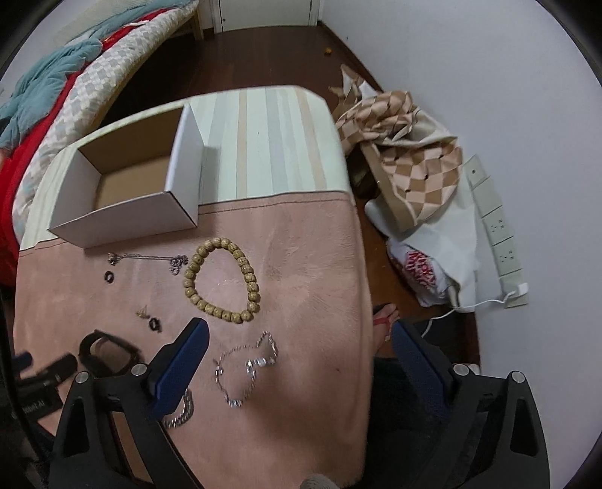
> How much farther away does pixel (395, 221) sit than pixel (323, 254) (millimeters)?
394
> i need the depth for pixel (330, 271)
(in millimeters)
211
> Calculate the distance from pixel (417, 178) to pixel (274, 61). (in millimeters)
1175
